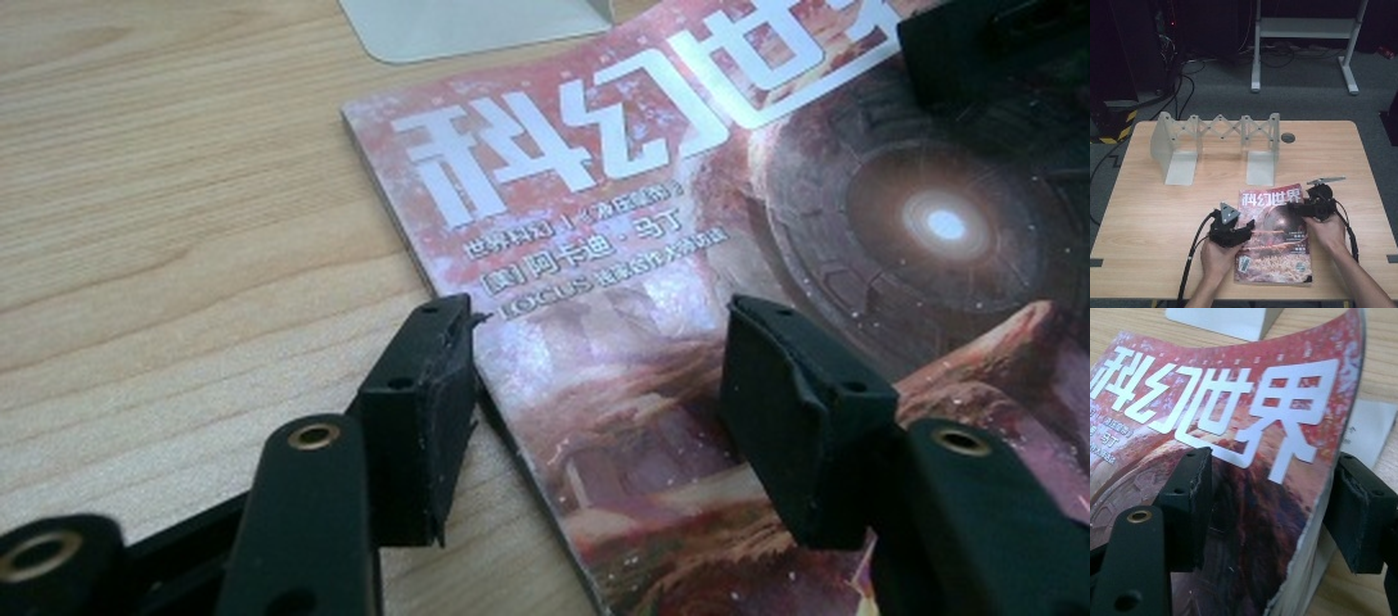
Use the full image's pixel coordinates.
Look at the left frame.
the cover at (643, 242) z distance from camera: 130 mm
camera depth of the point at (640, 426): 103 mm
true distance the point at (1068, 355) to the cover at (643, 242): 96 mm
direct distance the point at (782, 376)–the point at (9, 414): 128 mm
